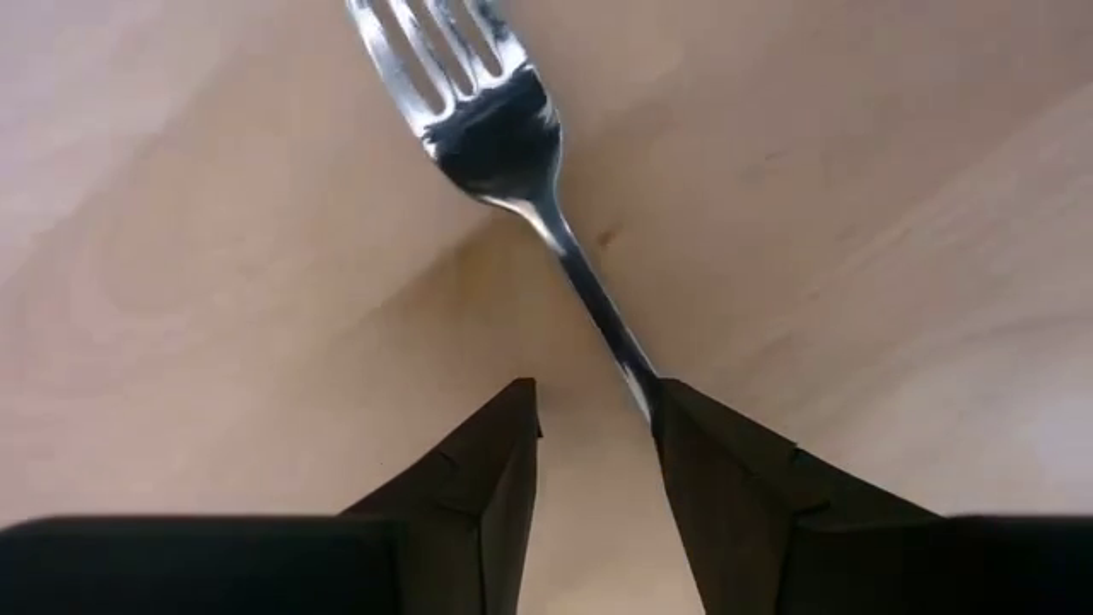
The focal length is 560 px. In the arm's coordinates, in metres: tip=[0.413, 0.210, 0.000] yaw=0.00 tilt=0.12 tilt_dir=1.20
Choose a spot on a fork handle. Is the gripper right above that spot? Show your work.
Fork handle: pixel (588, 299)
Going straight down, the gripper lands at: (601, 409)
Offset right in the image ≈ -0.003 m
Offset up in the image ≈ 0.023 m
Image right, in the arm's axes = (cos(yaw), sin(yaw)) = (cos(0.00), sin(0.00)) = (1.000, 0.000)
Image up, in the arm's axes = (-sin(yaw), cos(yaw)) = (0.000, 1.000)
Move = offset right × image right + offset up × image up = -0.003 × (1.000, 0.000) + 0.023 × (0.000, 1.000) = (-0.003, 0.023) m
Goal = tip + move = (0.413, 0.210) + (-0.003, 0.023) = (0.410, 0.233) m
Length of the move = √((-0.003)² + 0.023²) = 0.023 m
Lined up (within 0.02 m)? 0.023 ≥ 0.02, so no
